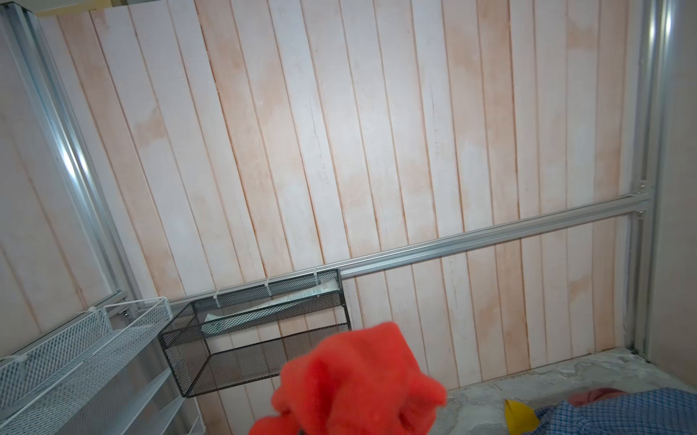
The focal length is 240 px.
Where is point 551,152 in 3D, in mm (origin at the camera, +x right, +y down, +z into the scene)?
(481, -154, 558)

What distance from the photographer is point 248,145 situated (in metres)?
0.52

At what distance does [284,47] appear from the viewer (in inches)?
19.33

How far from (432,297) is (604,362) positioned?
1.529 ft

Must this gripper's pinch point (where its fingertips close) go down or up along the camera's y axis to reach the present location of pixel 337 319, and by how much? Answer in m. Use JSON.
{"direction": "down", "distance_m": 0.172}

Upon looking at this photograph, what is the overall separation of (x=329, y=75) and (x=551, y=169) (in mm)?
544

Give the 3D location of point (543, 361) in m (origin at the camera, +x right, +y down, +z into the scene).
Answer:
(0.544, 0.348, 0.658)

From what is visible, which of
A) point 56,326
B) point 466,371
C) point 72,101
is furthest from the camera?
point 466,371

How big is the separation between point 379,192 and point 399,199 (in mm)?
50

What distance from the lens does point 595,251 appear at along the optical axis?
0.62 m

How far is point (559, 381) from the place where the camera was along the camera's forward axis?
1.953 ft

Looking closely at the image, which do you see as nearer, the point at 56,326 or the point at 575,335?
the point at 56,326

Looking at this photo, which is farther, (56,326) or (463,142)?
(463,142)

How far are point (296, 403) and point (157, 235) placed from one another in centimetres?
60.9

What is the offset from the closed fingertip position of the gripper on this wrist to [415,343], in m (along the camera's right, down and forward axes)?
(0.190, 0.238, 0.535)

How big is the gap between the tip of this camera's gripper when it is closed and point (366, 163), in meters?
0.49

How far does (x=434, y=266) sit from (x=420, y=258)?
0.05 m

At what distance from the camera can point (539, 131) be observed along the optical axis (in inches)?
21.57

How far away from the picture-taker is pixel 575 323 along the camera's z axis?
649 millimetres

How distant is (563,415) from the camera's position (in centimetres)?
41.5

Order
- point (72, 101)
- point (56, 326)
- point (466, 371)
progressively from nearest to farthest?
1. point (56, 326)
2. point (72, 101)
3. point (466, 371)

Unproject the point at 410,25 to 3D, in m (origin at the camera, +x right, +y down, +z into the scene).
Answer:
(0.140, -0.381, 0.500)

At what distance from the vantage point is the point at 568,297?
2.092ft

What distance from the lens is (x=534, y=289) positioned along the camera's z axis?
62.8 centimetres

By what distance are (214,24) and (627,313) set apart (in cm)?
116.8

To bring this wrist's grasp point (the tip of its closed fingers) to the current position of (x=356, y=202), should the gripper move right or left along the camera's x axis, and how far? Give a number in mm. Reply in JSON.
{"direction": "right", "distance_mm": 33}

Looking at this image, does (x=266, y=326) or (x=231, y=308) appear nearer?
(x=231, y=308)
